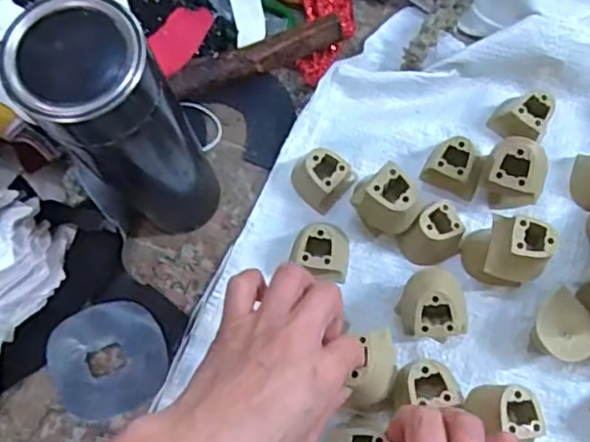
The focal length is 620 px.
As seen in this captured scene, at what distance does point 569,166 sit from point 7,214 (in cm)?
41.7

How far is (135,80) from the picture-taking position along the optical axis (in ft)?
0.902

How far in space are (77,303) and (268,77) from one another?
231mm

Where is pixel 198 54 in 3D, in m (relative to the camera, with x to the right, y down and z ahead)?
(-0.079, -0.138, 0.510)

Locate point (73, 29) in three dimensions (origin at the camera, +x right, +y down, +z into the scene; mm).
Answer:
(-98, -86, 280)

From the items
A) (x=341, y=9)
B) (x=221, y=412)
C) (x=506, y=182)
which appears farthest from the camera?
(x=341, y=9)

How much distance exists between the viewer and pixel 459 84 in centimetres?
50.7

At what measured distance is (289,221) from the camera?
0.488 meters

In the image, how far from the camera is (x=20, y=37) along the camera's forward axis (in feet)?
0.919

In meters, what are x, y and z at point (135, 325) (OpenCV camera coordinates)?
(-0.116, 0.076, 0.461)

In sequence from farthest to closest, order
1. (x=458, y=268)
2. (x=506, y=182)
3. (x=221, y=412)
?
(x=458, y=268), (x=506, y=182), (x=221, y=412)

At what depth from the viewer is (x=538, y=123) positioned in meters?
0.455

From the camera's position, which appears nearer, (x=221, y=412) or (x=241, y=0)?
(x=221, y=412)

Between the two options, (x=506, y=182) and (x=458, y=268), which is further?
(x=458, y=268)

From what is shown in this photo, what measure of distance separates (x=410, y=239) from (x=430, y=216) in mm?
23

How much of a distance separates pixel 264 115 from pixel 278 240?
0.105 metres

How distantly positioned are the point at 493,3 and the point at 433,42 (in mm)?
62

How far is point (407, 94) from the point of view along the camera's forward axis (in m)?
0.508

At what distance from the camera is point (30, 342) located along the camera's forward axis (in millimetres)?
459

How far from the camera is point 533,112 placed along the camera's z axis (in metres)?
0.456

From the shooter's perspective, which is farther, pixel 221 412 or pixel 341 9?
pixel 341 9

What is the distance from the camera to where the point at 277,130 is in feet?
1.650

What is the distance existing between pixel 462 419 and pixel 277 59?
311 mm
